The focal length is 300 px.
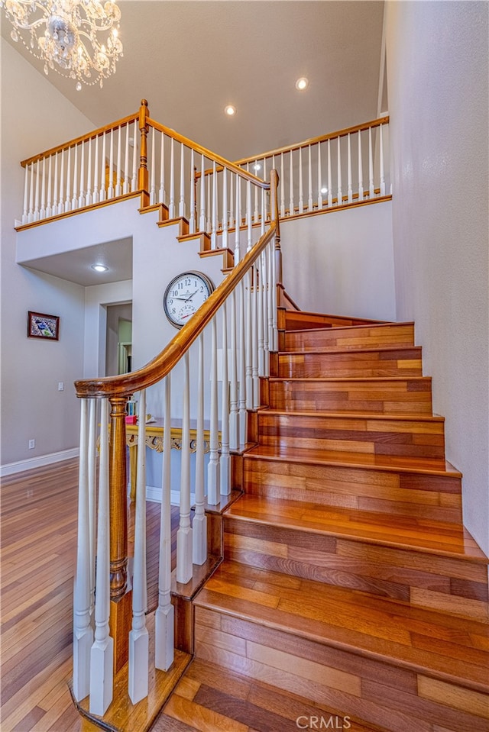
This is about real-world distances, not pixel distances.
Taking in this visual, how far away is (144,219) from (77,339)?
240 centimetres

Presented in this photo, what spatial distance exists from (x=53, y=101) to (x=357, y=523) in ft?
20.1

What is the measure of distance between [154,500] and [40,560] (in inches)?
38.7

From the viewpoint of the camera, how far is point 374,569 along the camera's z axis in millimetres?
1078

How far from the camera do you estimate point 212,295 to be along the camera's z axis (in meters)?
1.38

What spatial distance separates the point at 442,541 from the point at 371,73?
5435 mm

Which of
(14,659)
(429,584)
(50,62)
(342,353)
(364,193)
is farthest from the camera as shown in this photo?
(364,193)

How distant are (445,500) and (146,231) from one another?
3.06m

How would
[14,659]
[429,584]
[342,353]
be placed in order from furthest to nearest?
1. [342,353]
2. [14,659]
3. [429,584]

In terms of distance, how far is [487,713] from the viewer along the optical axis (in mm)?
769

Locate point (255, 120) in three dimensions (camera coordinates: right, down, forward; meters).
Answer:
(0.17, -3.86, 4.79)

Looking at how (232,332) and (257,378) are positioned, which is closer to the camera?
(232,332)

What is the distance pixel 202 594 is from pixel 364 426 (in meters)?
1.03

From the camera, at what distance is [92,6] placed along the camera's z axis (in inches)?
98.8

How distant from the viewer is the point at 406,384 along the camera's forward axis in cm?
167

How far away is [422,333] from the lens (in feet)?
6.09

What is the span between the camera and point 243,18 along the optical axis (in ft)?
11.5

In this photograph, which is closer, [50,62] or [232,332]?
[232,332]

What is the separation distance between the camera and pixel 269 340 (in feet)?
7.14

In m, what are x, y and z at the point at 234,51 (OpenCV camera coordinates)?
(-0.12, -3.94, 3.82)

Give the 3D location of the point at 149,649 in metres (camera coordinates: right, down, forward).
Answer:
(-0.32, 0.96, 1.03)

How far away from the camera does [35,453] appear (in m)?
3.81

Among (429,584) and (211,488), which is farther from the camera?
(211,488)
